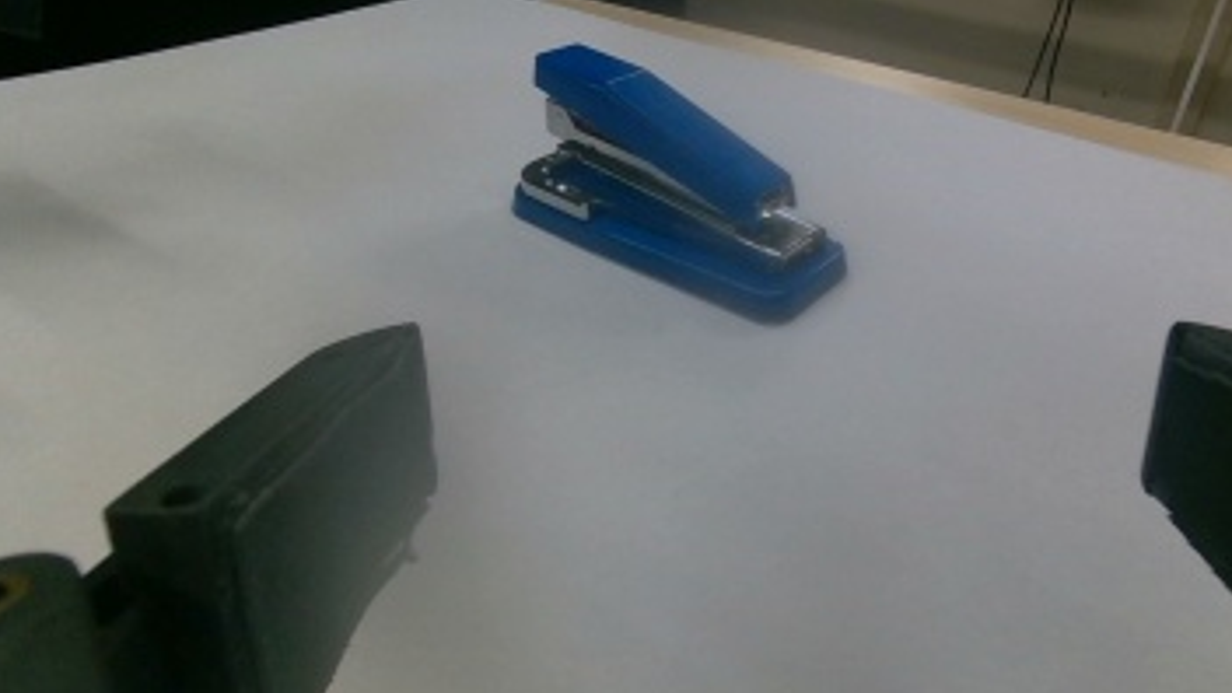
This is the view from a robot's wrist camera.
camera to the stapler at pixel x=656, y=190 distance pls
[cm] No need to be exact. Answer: 27cm
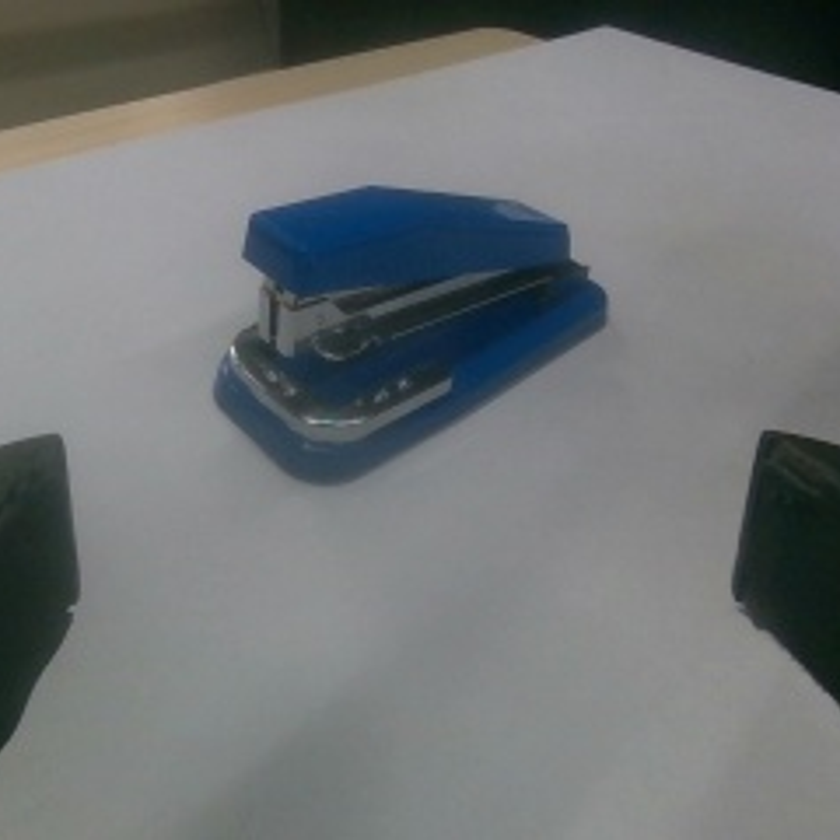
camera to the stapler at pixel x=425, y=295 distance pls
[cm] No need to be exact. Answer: 22cm
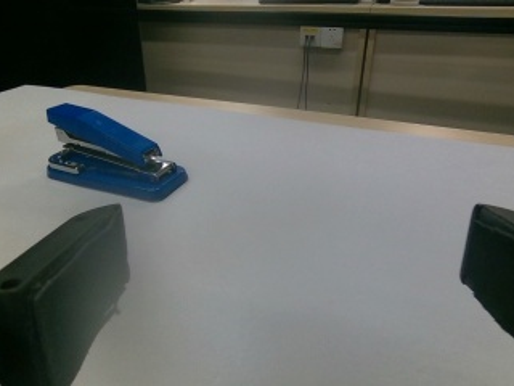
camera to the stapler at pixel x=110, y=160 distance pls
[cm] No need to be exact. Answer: 31cm
